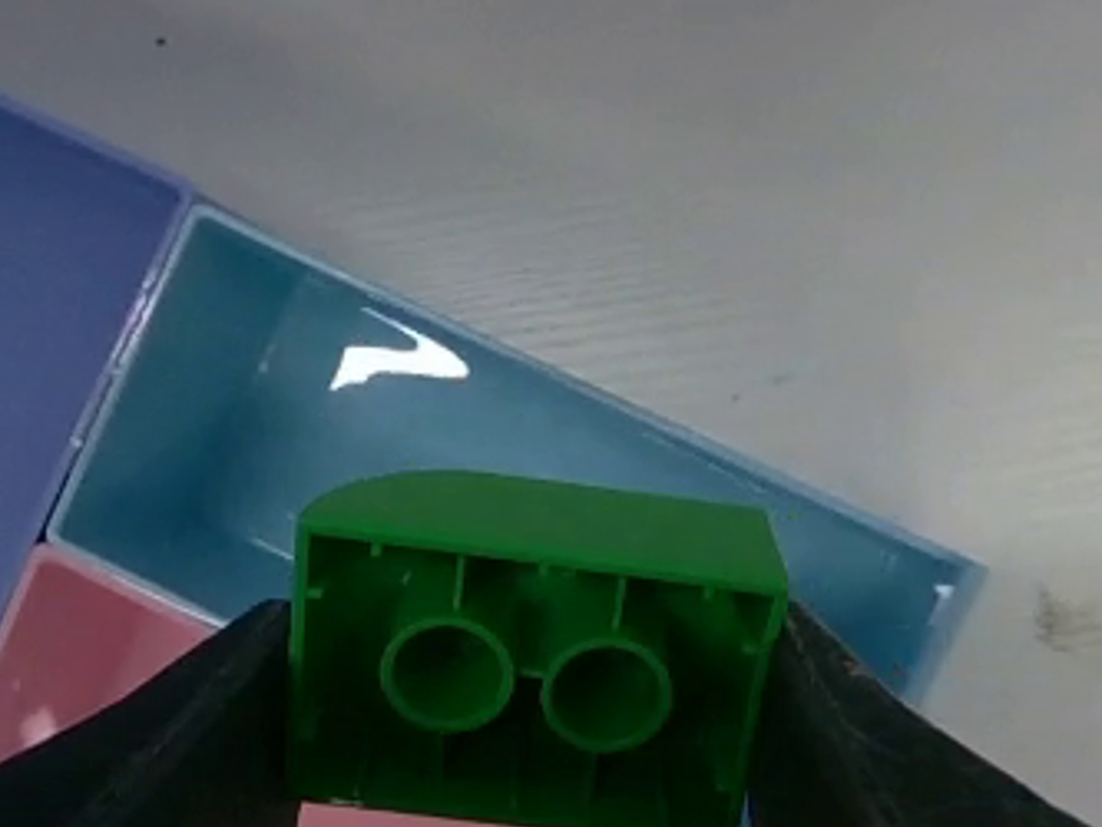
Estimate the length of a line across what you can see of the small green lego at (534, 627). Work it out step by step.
True span ≈ 3.5 cm
Endpoints: (511, 820), (552, 485)
Apparent span = √((552 − 511)² + (820 − 485)²) = 337 px
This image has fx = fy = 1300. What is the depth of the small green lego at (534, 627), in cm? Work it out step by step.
Distance = focal length × true span / apparent span = 1300 × 3.5 / 337 = 13.5 cm
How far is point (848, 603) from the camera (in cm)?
30.4
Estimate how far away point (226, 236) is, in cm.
26.3
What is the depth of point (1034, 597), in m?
0.308
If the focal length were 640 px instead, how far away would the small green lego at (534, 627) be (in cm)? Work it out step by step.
Distance = focal length × true span / apparent span = 640 × 3.5 / 337 = 6.6 cm
